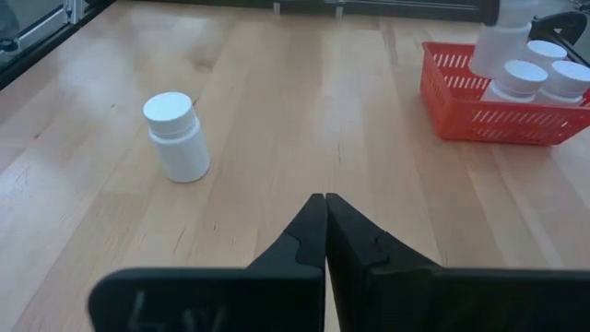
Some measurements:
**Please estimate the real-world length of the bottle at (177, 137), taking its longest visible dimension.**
About 7.5 cm.

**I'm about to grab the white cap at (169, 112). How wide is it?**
About 3.4 cm.

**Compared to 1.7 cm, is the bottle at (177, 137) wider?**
Yep.

